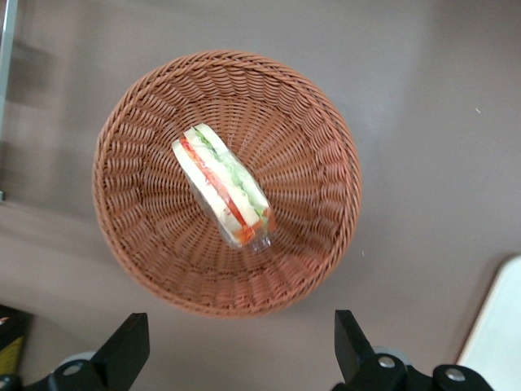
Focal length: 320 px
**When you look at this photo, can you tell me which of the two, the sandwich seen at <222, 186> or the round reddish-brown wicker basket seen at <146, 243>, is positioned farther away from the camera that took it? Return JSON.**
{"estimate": "round reddish-brown wicker basket"}

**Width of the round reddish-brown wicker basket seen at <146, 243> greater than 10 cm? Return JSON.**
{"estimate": true}

